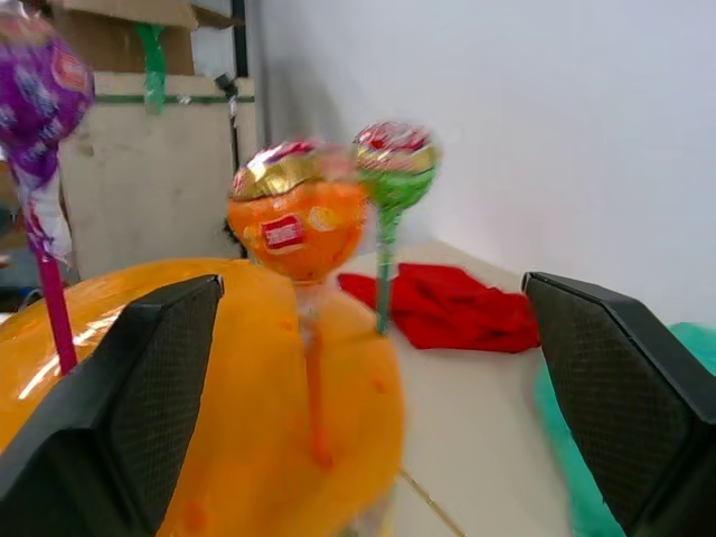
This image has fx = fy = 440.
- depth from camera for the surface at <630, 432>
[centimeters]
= 6.6
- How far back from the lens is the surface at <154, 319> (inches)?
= 2.8
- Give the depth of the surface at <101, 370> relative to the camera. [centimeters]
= 6.1
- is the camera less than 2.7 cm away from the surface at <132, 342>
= No
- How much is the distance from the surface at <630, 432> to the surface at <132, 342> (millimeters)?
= 76
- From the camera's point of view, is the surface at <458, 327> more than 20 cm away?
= Yes
